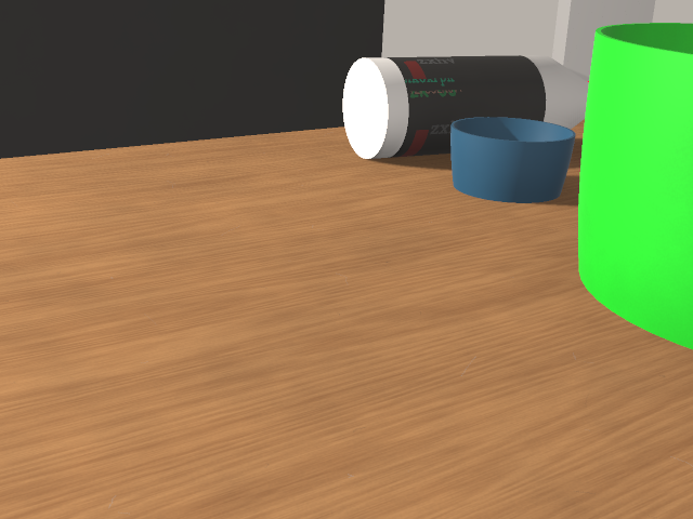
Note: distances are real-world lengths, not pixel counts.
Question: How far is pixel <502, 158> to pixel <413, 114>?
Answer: 9 cm

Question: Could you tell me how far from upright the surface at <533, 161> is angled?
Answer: 5°

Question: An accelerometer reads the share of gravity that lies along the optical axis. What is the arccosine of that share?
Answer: 71°

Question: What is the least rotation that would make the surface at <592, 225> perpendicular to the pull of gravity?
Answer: 85°

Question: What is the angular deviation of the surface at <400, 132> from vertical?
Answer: 17°

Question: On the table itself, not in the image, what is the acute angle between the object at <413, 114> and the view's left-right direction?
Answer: 26°

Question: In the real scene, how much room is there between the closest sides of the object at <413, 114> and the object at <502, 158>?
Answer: 3 cm

